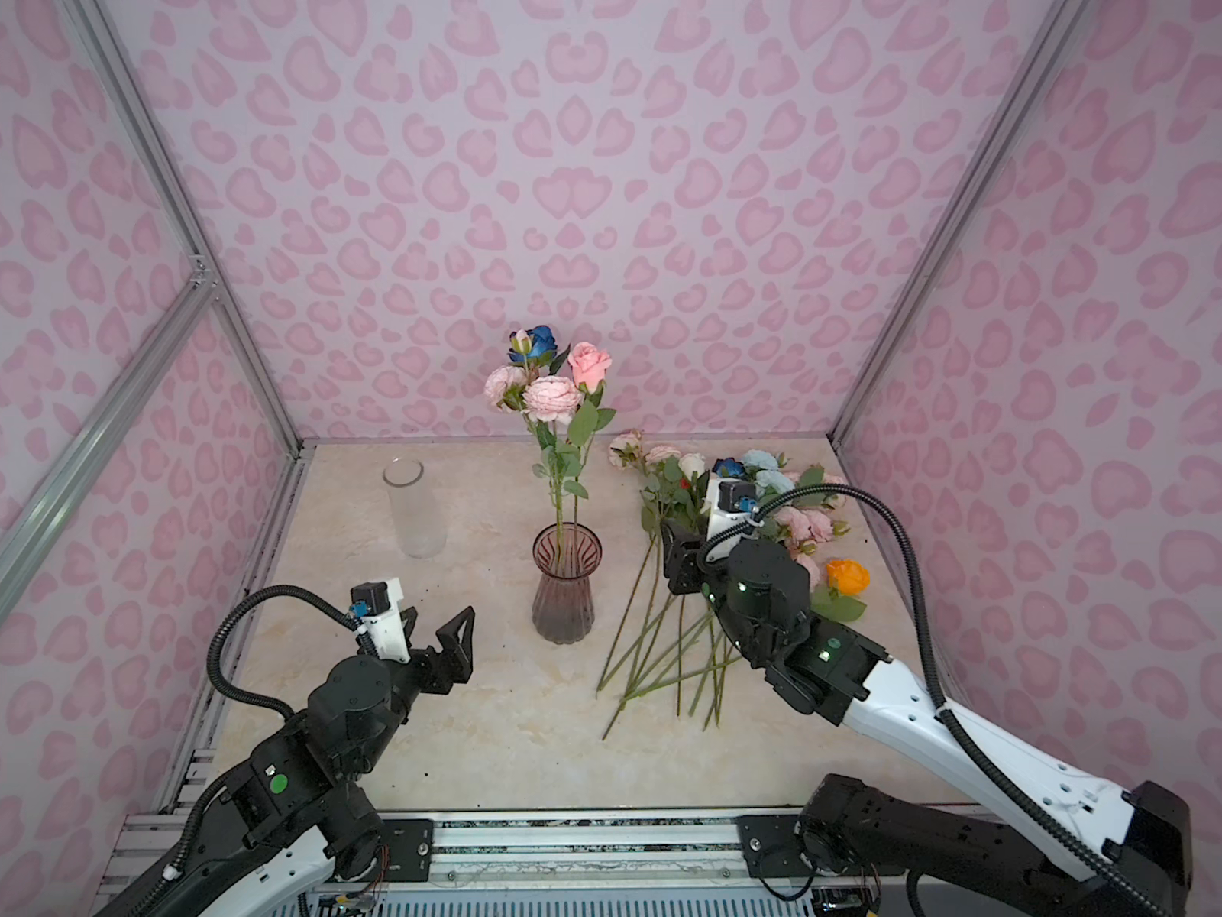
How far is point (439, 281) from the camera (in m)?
0.999
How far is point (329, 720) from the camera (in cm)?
48.7
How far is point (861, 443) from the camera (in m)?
1.212
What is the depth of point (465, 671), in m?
0.636
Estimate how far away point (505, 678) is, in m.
0.904
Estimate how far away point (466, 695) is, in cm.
88.4
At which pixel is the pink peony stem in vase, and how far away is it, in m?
(544, 399), 0.720 m
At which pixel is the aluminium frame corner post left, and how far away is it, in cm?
(163, 163), 81.5 cm
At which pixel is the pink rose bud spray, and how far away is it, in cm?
(628, 449), 116.7 cm
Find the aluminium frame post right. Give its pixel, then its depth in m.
(906, 307), 1.002 m
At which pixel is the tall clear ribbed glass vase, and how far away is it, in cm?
(405, 472), 91.8 cm
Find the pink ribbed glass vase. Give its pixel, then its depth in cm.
(567, 553), 84.8 cm
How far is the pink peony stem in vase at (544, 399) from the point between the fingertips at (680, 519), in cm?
23.3
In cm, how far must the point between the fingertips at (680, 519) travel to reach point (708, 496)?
10.1
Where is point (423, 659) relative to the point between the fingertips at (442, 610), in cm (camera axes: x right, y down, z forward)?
-0.3, 3.1, -10.5
